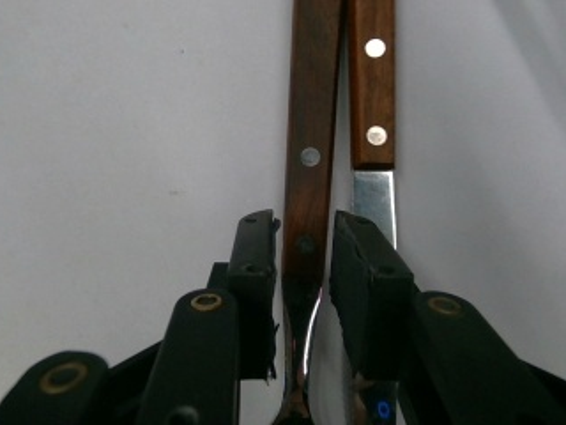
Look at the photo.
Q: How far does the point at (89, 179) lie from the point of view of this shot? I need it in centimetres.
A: 12.3
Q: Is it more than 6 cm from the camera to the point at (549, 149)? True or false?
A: true
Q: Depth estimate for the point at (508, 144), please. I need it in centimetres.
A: 12.5
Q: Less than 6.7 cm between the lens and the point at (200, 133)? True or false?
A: false
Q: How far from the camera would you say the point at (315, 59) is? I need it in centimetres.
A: 11.8
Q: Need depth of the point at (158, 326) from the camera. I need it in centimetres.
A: 12.0
